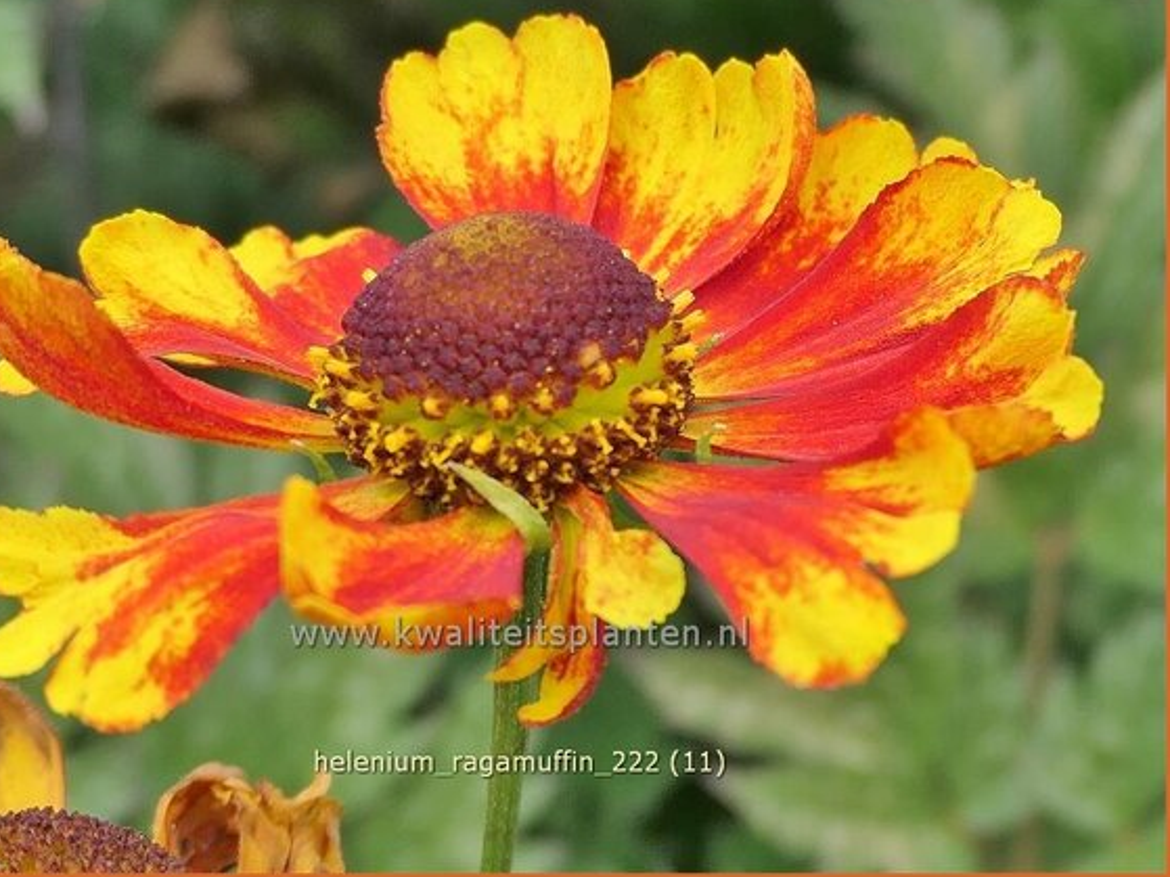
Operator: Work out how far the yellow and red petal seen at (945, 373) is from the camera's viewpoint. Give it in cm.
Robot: The yellow and red petal seen at (945, 373) sits about 17.0 cm away.
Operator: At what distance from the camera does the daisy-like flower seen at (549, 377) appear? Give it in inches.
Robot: About 6.8 in from the camera.
